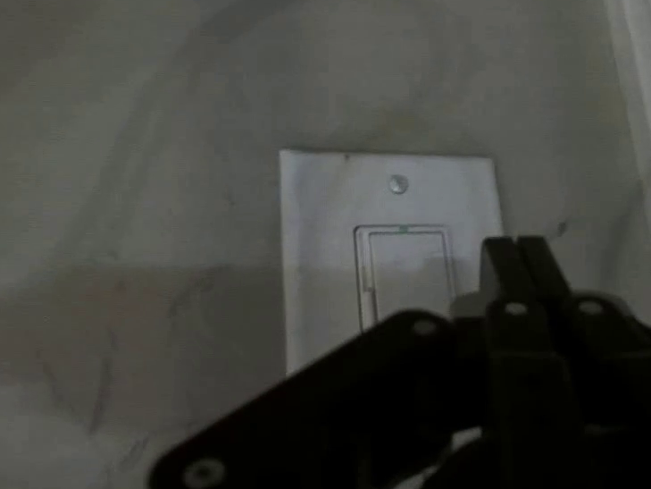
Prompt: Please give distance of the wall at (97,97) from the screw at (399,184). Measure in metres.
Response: 0.102 meters

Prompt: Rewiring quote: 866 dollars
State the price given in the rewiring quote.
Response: 866 dollars

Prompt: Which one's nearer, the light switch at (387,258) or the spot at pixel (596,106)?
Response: the light switch at (387,258)

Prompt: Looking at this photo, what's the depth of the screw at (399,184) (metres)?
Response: 0.228 meters

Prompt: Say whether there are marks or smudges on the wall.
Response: Yes, there are dark marks.

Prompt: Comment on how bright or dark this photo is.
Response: The photo is dim, with the gripper appearing almost black.

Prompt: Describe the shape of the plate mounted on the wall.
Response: The plate is rectangular with straight edges.

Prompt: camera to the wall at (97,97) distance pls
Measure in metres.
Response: 0.220 meters

